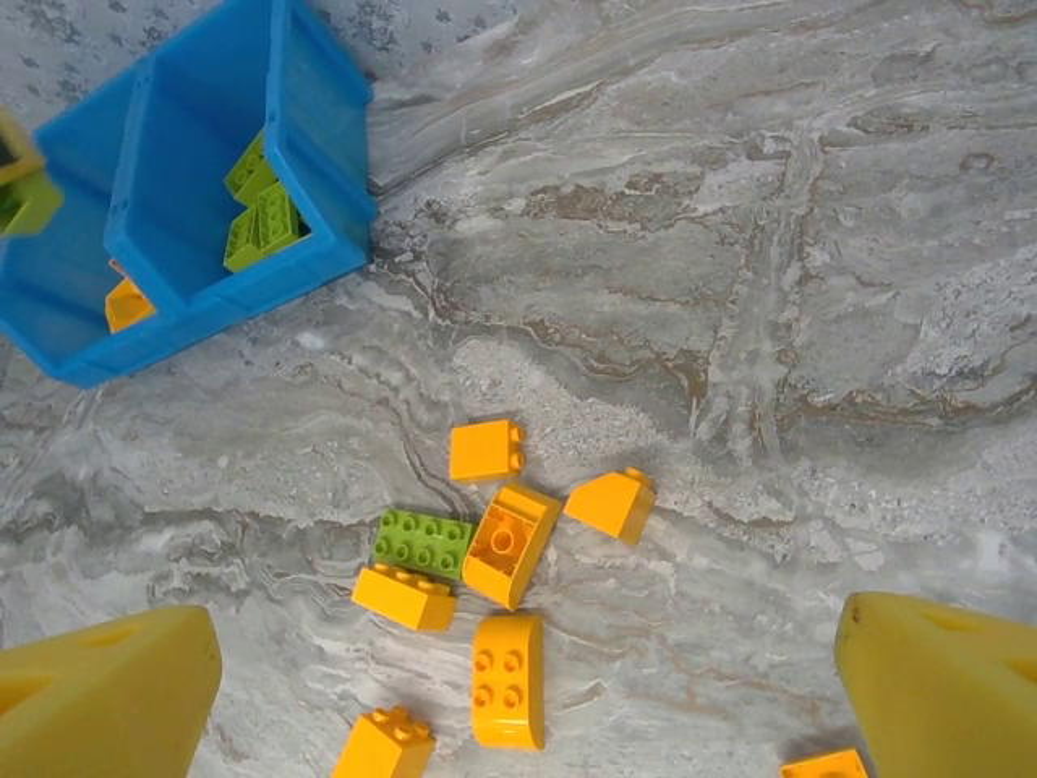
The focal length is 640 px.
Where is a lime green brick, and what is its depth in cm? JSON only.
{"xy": [250, 177], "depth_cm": 52.3}
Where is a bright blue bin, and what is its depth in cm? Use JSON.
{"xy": [141, 154], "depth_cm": 48.3}
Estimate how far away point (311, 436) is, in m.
0.450
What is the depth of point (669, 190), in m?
0.393
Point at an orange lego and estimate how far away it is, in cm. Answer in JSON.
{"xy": [509, 641], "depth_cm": 31.8}
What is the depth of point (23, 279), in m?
0.525
